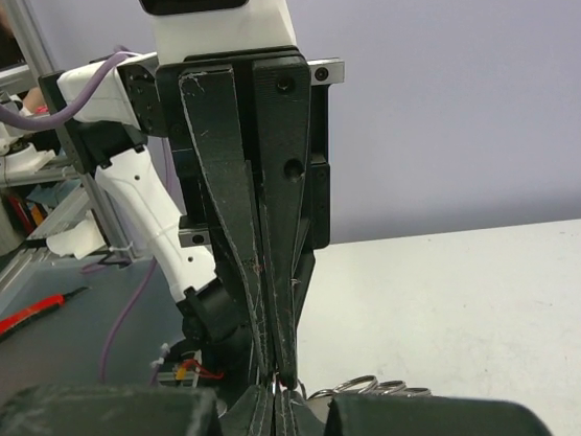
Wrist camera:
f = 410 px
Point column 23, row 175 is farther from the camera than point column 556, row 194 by 11.7 in.
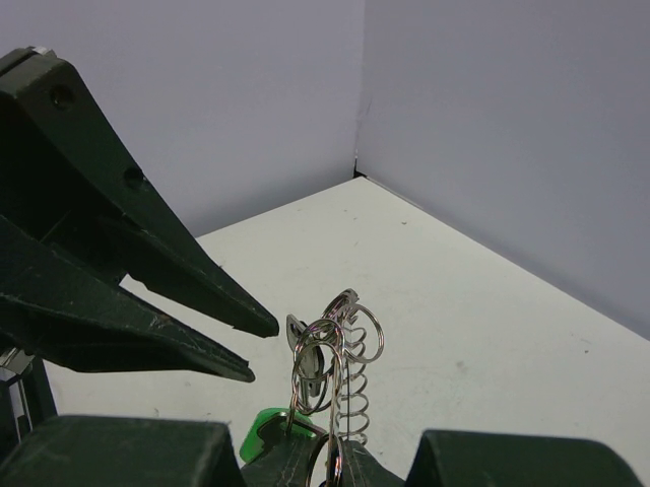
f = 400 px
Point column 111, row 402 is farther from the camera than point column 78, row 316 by 12.5 in.
